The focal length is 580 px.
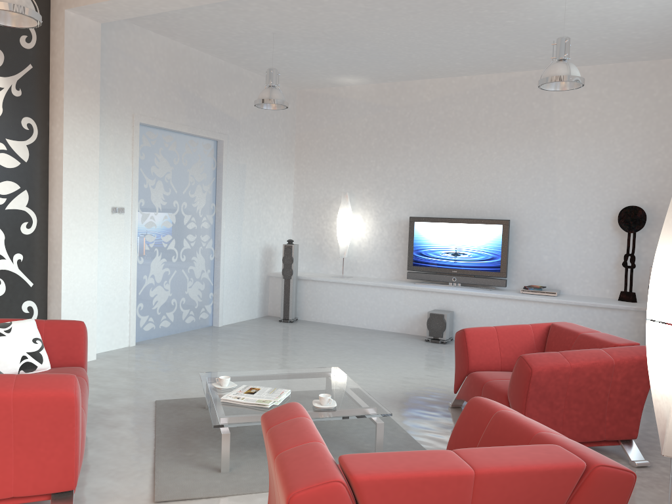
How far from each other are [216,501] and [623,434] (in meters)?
2.57

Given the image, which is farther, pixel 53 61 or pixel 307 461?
pixel 53 61

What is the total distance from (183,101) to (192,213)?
1.37m

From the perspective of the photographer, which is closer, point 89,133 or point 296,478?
point 296,478

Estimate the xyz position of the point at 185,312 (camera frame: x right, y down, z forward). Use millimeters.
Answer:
(-1902, 758, 7349)

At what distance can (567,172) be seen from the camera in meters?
7.34

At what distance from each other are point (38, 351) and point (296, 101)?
6233 millimetres

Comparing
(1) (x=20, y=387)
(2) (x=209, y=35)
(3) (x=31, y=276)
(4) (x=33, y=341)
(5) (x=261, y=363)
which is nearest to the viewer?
(1) (x=20, y=387)

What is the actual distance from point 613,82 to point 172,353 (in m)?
6.06

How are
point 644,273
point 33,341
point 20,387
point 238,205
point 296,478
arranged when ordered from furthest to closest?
point 238,205, point 644,273, point 33,341, point 20,387, point 296,478

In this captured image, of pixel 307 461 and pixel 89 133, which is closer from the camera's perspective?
pixel 307 461

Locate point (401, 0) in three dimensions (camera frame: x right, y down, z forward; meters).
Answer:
(0.60, -2.29, 5.31)

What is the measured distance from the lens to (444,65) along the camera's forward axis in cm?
741

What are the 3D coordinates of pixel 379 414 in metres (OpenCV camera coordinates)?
(0.27, 1.00, 3.60)

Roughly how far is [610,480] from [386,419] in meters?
2.57

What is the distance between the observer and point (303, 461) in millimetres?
1850

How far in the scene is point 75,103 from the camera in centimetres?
545

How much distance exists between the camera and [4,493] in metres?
2.69

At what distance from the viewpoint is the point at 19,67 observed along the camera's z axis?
5.15 metres

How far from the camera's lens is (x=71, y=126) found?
5419mm

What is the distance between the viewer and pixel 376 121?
8547 mm

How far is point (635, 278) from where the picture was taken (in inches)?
276

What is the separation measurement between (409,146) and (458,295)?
2.31m
